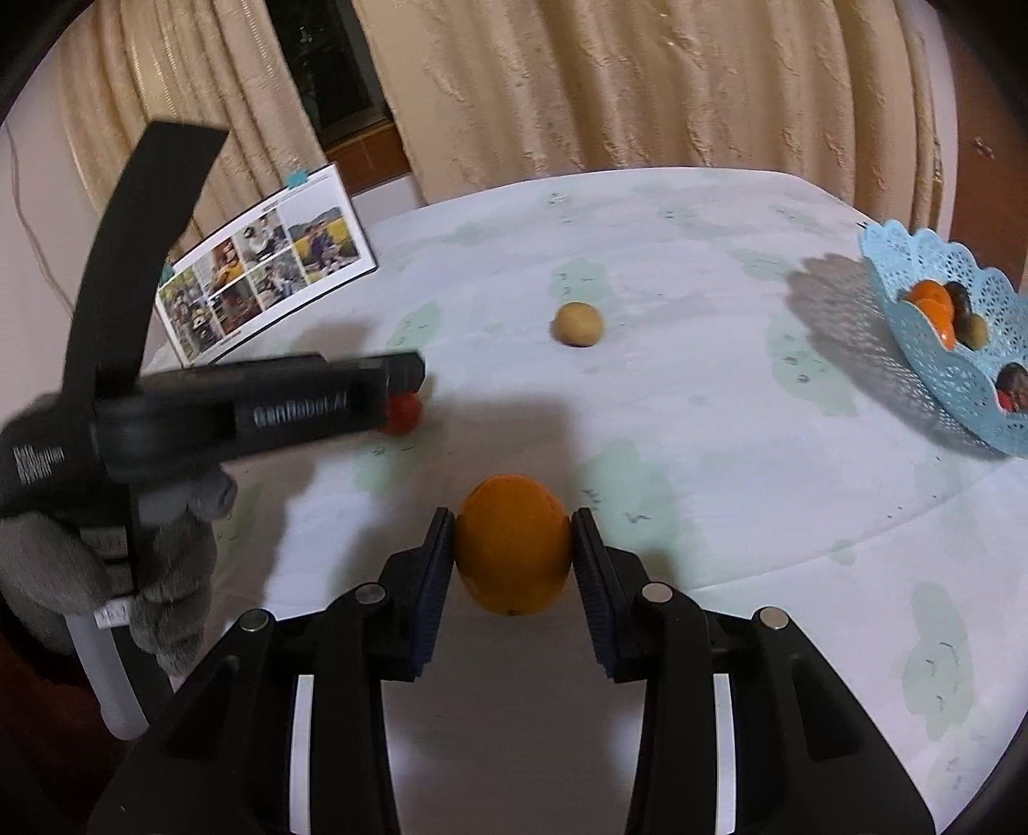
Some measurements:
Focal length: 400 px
<question>Starting at the middle of the photo, does the path to the white cloth seen at (747, 433) head towards or away from the right border? Return JSON.</question>
<answer>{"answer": "towards"}</answer>
<question>Would the small orange seen at (512, 543) need a longer hook than the tan round fruit seen at (579, 323) to pull it in to the camera? Return JSON.</question>
<answer>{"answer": "no"}</answer>
<question>Which would a tape measure from the camera show a bigger reading for, the tomato seen at (405, 407) or the small orange seen at (512, 543)? Return JSON.</question>
<answer>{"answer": "the tomato"}</answer>
<question>Putting the tan round fruit seen at (579, 323) into the spot the tomato seen at (405, 407) currently occupies means moving it which way in the image, left or right? Return JSON.</question>
<answer>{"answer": "left"}</answer>
<question>With columns numbered from the left edge, is the column shift that would bring the white cloth seen at (747, 433) to the centre positive or negative? Return JSON.</question>
<answer>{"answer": "negative"}</answer>
